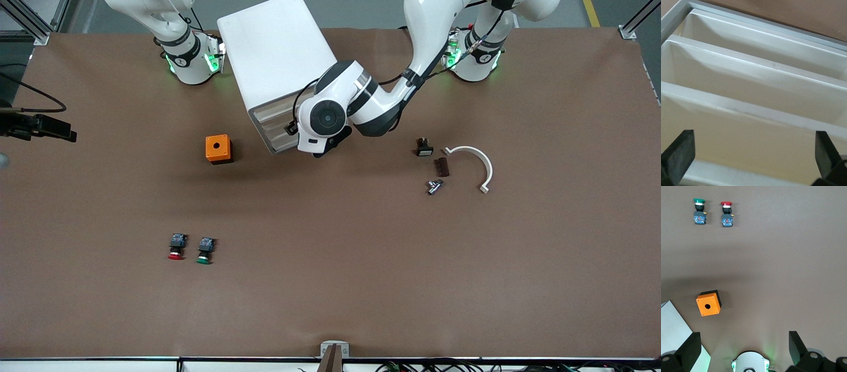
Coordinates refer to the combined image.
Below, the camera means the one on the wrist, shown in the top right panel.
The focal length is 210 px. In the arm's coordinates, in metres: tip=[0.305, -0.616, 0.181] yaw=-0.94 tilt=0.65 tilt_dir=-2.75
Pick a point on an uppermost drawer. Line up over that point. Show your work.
Uppermost drawer: at (755, 141)
Spot straight below the gripper: (780, 28)
Offset right in the picture ≈ -0.008 m
Offset up in the picture ≈ -0.050 m
Picture right, in the arm's axes = (cos(yaw), sin(yaw)) = (cos(-0.94), sin(-0.94)) = (0.590, -0.808)
Picture up, in the arm's axes = (-sin(yaw), cos(yaw)) = (0.808, 0.590)
Move = offset right × picture right + offset up × picture up = -0.008 × (0.590, -0.808) + (-0.050) × (0.808, 0.590) = (-0.045, -0.023) m
New position = tip + move = (0.305, -0.616) + (-0.045, -0.023) = (0.260, -0.639) m
Distance to move = √((-0.045)² + (-0.023)²) = 0.051 m
Lined up before moving (within 0.02 m)? 0.051 ≥ 0.02, so no
